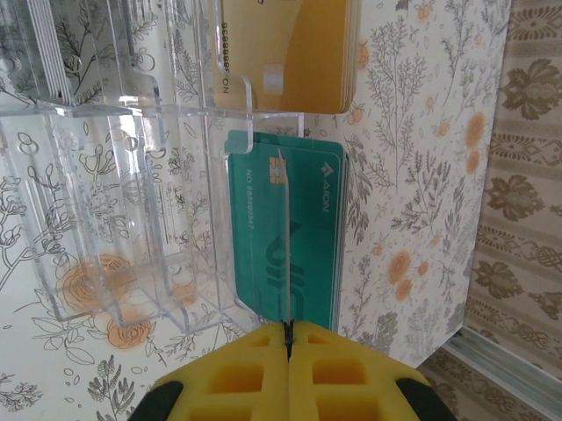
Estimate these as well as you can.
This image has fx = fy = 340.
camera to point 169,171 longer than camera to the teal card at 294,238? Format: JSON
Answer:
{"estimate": true}
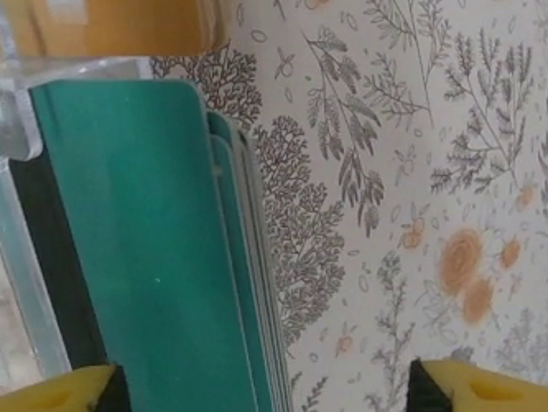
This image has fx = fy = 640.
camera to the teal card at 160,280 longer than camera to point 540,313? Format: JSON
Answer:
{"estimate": false}
